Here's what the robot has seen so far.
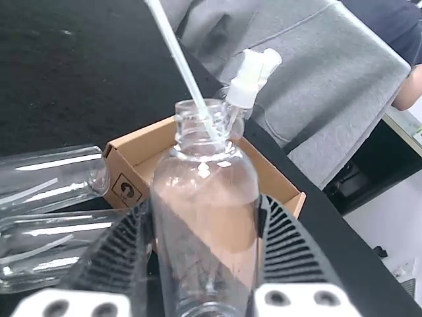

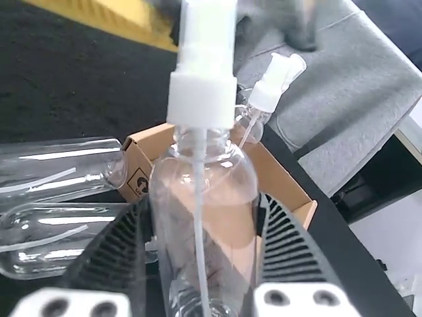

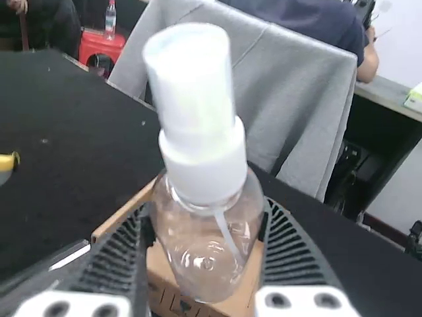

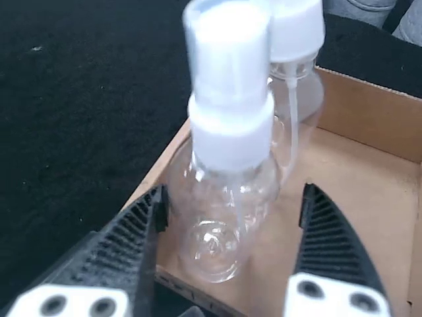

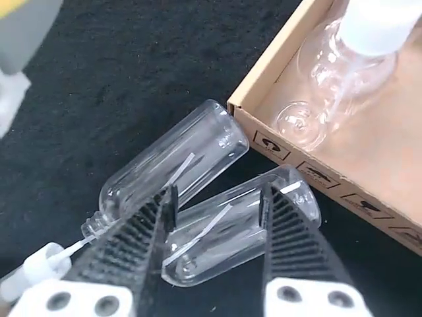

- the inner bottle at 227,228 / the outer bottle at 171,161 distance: 6cm
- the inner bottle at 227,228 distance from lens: 19cm
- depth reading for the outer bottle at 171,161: 21cm
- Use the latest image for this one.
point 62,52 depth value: 25cm
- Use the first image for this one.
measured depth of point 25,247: 19cm
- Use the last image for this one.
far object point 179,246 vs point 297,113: point 297,113
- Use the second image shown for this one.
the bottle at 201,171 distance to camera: 11cm
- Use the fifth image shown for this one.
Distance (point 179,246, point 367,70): 19cm
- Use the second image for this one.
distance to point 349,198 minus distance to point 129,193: 64cm
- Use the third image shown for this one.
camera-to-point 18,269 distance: 26cm
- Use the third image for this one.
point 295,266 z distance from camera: 9cm
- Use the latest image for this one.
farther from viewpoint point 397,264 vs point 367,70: point 367,70
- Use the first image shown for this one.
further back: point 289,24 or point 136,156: point 289,24
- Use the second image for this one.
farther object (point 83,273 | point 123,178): point 123,178
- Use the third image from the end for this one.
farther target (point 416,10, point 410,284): point 416,10
